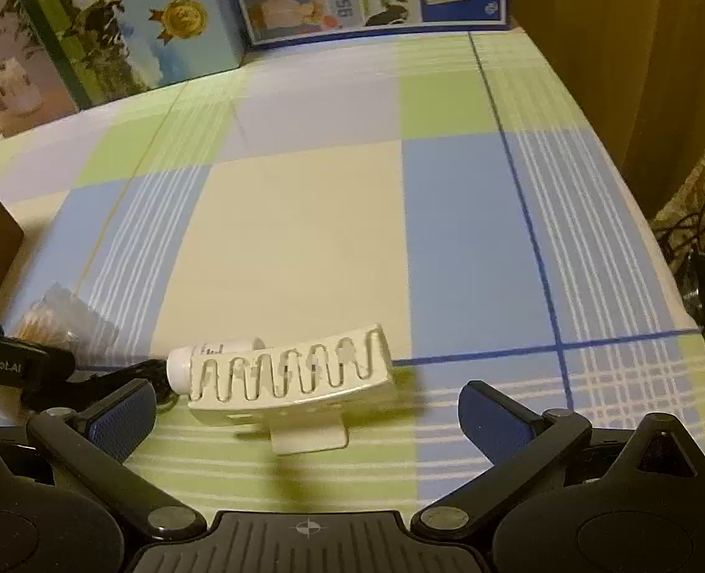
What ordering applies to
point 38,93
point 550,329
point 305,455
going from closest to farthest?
1. point 305,455
2. point 550,329
3. point 38,93

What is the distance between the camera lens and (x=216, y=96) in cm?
41.1

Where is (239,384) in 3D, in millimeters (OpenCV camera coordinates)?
(-47, 41, 188)

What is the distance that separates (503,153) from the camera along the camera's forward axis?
1.012ft

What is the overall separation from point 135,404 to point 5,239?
0.31 m

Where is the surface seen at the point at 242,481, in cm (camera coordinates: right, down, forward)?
(-5.0, 9.3, 20.3)

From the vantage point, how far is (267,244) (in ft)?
0.95

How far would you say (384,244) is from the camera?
276mm

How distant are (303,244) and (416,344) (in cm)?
9.7

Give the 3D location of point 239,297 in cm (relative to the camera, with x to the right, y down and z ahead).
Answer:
(-6.6, 0.6, 26.7)

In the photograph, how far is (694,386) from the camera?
193mm

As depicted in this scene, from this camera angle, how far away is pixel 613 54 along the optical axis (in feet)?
1.77

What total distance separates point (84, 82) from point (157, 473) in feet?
1.44

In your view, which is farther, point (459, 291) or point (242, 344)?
point (459, 291)

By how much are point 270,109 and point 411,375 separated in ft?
0.88

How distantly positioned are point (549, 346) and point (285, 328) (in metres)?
0.14

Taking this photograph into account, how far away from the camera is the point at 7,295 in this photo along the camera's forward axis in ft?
0.97

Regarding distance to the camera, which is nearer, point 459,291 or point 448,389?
point 448,389

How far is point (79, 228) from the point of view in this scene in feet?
1.08

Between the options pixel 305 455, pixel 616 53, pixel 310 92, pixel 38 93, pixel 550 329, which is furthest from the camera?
pixel 616 53

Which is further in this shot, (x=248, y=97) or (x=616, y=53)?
(x=616, y=53)

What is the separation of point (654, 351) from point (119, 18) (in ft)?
1.71

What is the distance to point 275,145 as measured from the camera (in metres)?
0.35
